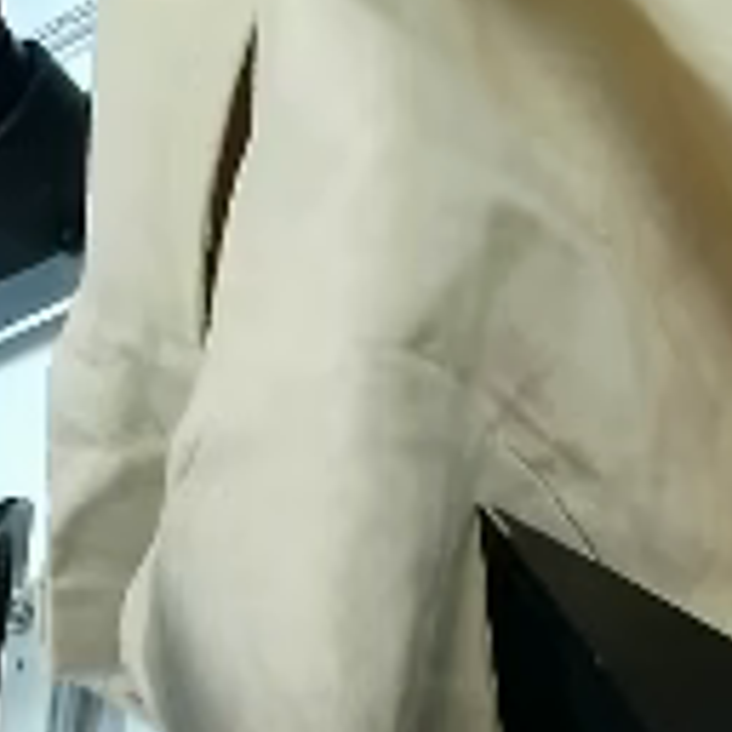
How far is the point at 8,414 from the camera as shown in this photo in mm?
643

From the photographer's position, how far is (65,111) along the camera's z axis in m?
0.686

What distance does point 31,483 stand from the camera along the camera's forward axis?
0.597 meters

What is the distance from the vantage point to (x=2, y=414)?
646 millimetres
